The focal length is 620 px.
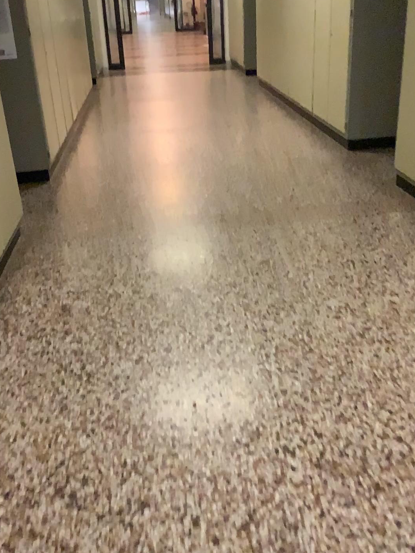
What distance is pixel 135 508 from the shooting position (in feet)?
5.96

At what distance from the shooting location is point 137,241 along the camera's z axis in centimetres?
380

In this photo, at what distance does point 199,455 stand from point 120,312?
44.2 inches

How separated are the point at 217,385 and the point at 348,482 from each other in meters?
0.68

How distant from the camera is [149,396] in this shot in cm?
234

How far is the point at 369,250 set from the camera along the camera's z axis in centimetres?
354

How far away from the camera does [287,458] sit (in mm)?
1995

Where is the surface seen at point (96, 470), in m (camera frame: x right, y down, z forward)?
(-0.35, 0.62, 1.97)

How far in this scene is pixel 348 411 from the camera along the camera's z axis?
86.8 inches

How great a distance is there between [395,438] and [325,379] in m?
0.41

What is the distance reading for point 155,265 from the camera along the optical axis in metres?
3.47

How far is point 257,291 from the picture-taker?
3.13m

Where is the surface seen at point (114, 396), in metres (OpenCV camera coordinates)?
(-0.35, 0.46, 2.35)

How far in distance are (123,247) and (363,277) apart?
55.8 inches

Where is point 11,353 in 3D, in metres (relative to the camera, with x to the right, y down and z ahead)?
(-0.84, 0.33, 2.68)

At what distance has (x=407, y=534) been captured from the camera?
170cm

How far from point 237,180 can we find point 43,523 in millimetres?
3515
